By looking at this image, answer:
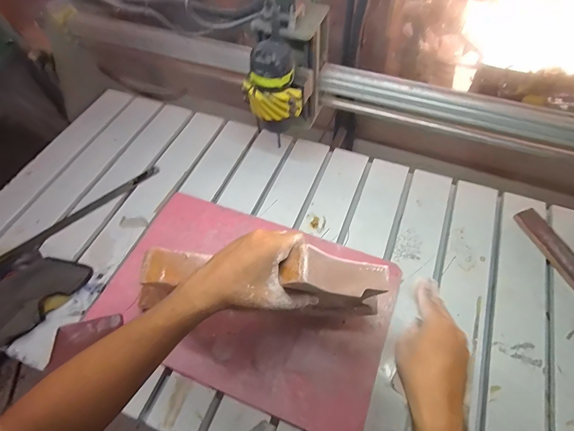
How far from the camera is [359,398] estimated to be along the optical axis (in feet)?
1.812

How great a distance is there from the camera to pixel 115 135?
0.925 metres

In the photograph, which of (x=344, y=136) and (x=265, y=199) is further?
(x=344, y=136)

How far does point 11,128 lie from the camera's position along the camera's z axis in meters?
1.486

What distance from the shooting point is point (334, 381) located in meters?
0.568

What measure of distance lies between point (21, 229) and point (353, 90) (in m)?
0.789

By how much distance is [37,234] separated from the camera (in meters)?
0.772

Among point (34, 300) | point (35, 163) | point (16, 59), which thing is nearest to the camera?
point (34, 300)

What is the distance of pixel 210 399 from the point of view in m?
0.579

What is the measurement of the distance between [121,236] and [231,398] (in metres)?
0.410

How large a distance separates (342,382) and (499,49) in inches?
100.50

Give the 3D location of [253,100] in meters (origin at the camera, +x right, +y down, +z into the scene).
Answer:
(-0.062, -0.214, 0.630)

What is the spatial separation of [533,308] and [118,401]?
2.289 feet

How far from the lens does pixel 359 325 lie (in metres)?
0.610

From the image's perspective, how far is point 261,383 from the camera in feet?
1.908

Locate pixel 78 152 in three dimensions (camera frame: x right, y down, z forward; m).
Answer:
(-0.546, -0.165, 0.903)

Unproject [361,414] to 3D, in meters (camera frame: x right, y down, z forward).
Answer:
(0.124, 0.325, 0.545)

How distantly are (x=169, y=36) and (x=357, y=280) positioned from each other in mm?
864

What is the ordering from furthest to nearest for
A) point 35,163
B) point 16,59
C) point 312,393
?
point 16,59
point 35,163
point 312,393

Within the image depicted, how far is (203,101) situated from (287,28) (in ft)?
2.183

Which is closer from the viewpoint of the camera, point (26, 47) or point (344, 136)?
point (344, 136)

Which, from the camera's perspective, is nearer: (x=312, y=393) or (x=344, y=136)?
(x=312, y=393)

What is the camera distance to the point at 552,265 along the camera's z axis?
0.657 metres
